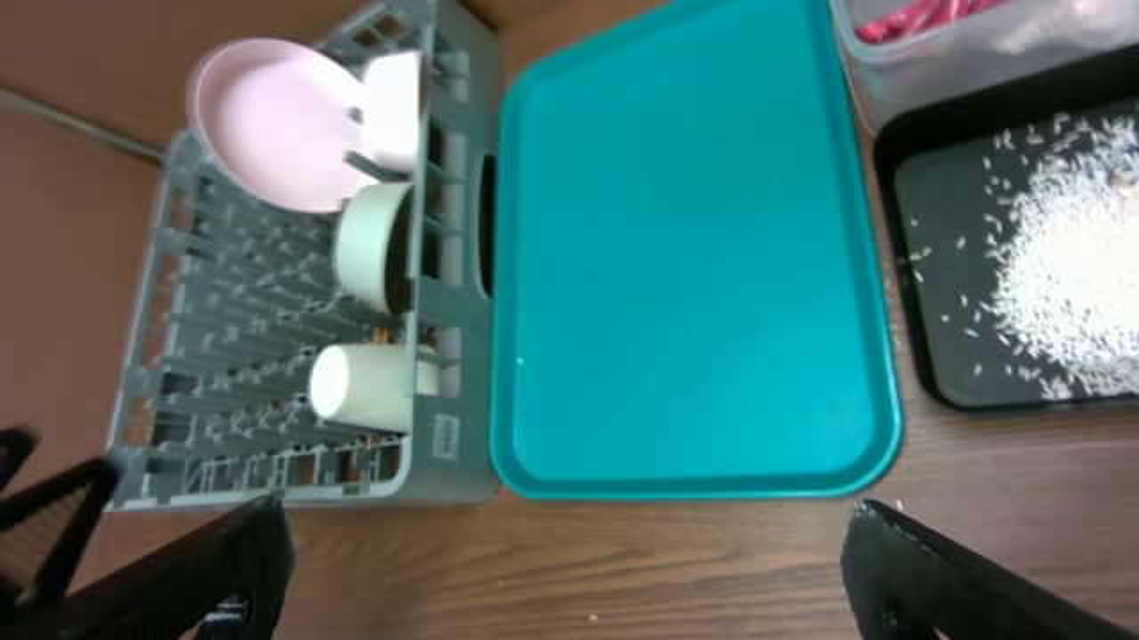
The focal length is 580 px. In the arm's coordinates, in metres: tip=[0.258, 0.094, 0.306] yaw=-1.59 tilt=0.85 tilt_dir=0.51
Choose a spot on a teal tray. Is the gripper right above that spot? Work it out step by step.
Teal tray: pixel (694, 367)
Where the gripper would land: (817, 498)
Offset right in the picture: about -0.077 m
Offset up in the picture: about 0.090 m
Picture right, in the arm's axes = (cos(yaw), sin(yaw)) = (cos(-1.59), sin(-1.59)) = (-0.019, -1.000)
Picture up, in the arm's axes = (-sin(yaw), cos(yaw)) = (1.000, -0.019)
Move = offset right * picture right + offset up * picture up = -0.077 * (-0.019, -1.000) + 0.090 * (1.000, -0.019) = (0.091, 0.075) m
New position = tip + move = (0.258, 0.094) + (0.091, 0.075) = (0.349, 0.169) m
Length of the move = sqrt(0.091^2 + 0.075^2) = 0.118 m
Lined up (within 0.02 m)? 0.118 >= 0.02, so no
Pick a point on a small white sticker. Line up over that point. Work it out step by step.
Small white sticker: pixel (445, 438)
Where the gripper would land: (817, 498)
Offset right in the picture: about -0.254 m
Offset up in the picture: about 0.040 m
Picture right, in the arm's axes = (cos(yaw), sin(yaw)) = (cos(-1.59), sin(-1.59)) = (-0.019, -1.000)
Picture up, in the arm's axes = (-sin(yaw), cos(yaw)) = (1.000, -0.019)
Move = offset right * picture right + offset up * picture up = -0.254 * (-0.019, -1.000) + 0.040 * (1.000, -0.019) = (0.045, 0.253) m
New position = tip + move = (0.258, 0.094) + (0.045, 0.253) = (0.303, 0.347) m
Length of the move = sqrt(0.045^2 + 0.253^2) = 0.257 m
Lined up already (within 0.02 m)? 0.257 >= 0.02, so no
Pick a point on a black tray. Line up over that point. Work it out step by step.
Black tray: pixel (938, 139)
Where the gripper would land: (817, 498)
Offset right in the picture: about 0.094 m
Offset up in the picture: about 0.219 m
Picture right, in the arm's axes = (cos(yaw), sin(yaw)) = (cos(-1.59), sin(-1.59)) = (-0.019, -1.000)
Picture up, in the arm's axes = (-sin(yaw), cos(yaw)) = (1.000, -0.019)
Move = offset right * picture right + offset up * picture up = 0.094 * (-0.019, -1.000) + 0.219 * (1.000, -0.019) = (0.217, -0.098) m
New position = tip + move = (0.258, 0.094) + (0.217, -0.098) = (0.475, -0.004) m
Length of the move = sqrt(0.217^2 + (-0.098)^2) = 0.238 m
Lined up already (within 0.02 m)? 0.238 >= 0.02, so no
